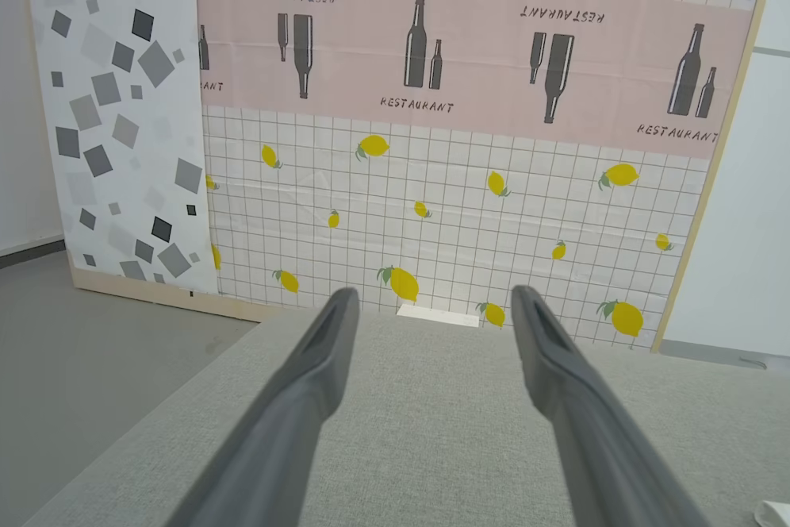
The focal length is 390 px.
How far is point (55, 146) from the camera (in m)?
1.110
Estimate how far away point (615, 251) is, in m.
0.939
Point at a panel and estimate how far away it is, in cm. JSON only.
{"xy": [468, 71], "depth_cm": 86.9}
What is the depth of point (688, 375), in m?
0.458
